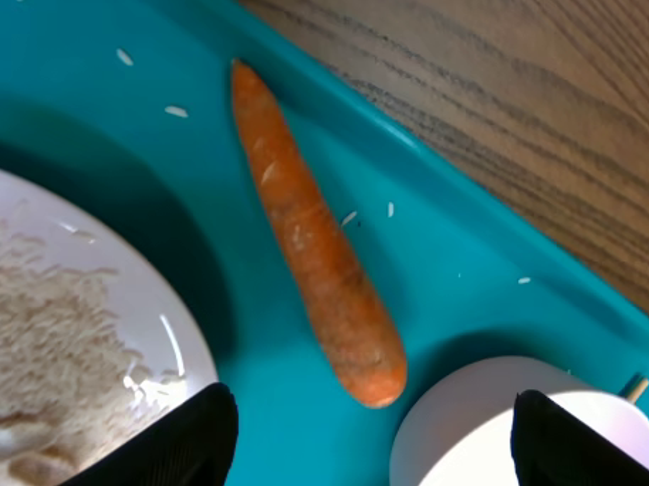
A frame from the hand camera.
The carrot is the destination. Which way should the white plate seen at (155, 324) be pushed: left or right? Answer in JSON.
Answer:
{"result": "right"}
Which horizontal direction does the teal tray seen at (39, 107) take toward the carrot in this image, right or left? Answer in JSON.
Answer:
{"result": "right"}
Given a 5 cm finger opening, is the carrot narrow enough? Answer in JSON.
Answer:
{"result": true}
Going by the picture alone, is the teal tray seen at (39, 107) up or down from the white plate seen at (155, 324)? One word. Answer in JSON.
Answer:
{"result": "up"}
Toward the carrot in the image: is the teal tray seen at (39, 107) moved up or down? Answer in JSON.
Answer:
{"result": "down"}
